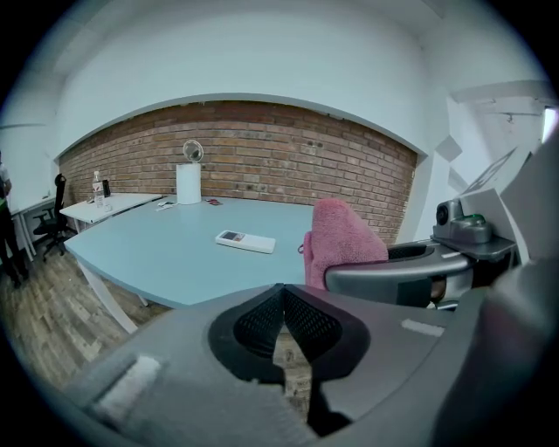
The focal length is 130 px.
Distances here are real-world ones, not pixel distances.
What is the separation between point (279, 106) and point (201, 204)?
790 millimetres

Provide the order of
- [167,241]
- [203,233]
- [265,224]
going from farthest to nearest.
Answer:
[265,224], [203,233], [167,241]

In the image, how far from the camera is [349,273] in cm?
8.1

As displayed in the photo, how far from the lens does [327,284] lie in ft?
0.31

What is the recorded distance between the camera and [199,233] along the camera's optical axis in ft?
1.19

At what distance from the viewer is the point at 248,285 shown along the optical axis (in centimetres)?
21.3

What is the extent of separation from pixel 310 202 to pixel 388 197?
0.74 m

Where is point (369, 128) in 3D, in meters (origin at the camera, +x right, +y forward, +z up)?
(0.679, 0.790, 0.704)

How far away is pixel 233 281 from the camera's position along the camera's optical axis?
0.22 m

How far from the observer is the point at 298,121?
76.1 cm

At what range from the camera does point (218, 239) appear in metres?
0.32

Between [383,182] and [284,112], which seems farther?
[383,182]

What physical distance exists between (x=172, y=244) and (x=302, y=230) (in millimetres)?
416

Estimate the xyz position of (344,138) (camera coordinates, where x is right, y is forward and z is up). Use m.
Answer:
(0.449, 0.811, 0.585)

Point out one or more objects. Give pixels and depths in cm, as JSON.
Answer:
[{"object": "cloth", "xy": [341, 242], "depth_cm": 10.2}, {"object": "remote control", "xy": [245, 242], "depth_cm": 33.0}]

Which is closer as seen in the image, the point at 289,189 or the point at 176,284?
the point at 176,284

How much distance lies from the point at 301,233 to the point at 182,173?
668 mm

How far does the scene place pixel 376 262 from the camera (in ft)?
0.27
